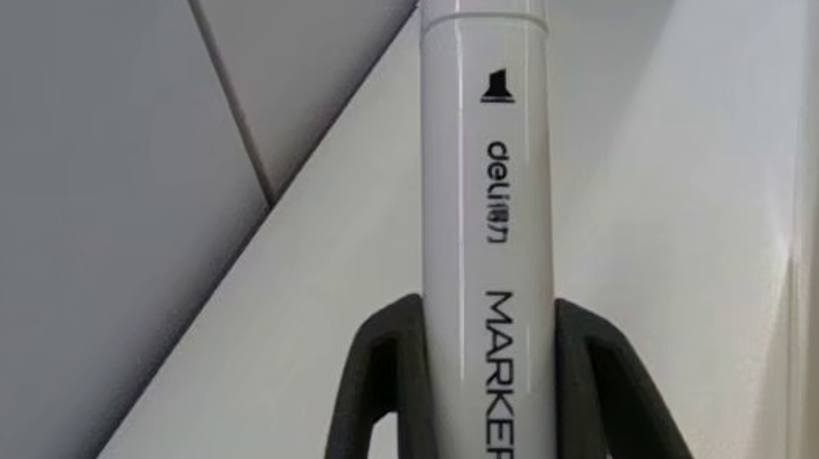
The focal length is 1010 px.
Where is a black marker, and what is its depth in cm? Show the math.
Location: (491, 276)
Edges: (423, 315), (555, 309)
Size in pixels = sqrt((555 - 423)^2 + (315 - 309)^2) = 132 px
Physical size: about 1.5 cm
Distance from the camera = focal length * physical size / size in pixels = 1010 * 1.5 / 132 = 11.5 cm
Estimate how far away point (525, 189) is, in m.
0.118
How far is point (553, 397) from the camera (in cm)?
11.7
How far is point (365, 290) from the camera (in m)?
0.255
